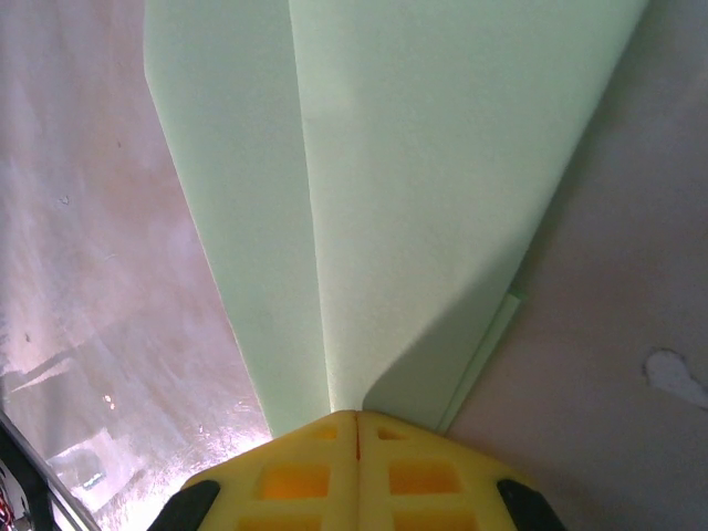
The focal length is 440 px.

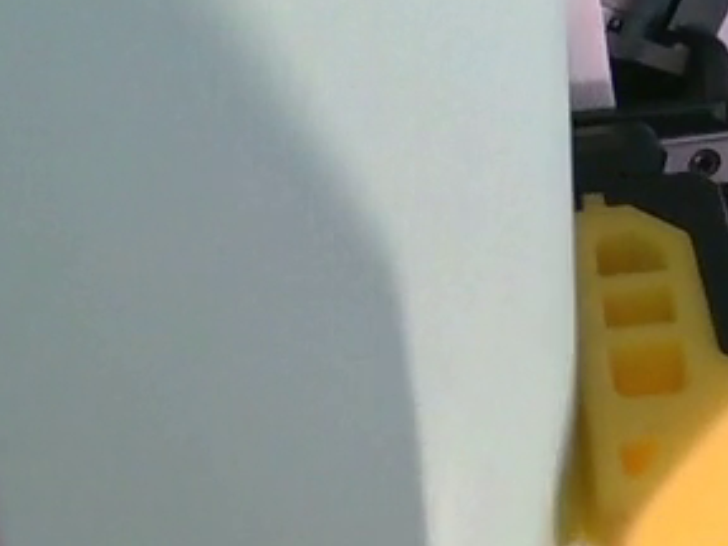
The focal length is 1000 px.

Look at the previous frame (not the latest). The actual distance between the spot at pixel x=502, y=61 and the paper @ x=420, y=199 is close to 1 inch.
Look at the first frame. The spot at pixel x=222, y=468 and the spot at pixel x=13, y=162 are 7 inches apart.
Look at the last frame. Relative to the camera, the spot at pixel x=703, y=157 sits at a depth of 8 inches.
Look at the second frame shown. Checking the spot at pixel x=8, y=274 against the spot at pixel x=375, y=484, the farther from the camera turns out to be the spot at pixel x=375, y=484.
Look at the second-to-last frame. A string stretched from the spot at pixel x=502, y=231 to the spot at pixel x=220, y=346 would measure 3 inches.
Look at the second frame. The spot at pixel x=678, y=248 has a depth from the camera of 6 inches.
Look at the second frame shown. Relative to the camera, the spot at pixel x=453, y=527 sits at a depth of 4 inches.
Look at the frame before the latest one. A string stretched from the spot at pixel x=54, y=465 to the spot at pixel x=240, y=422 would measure 8 inches.
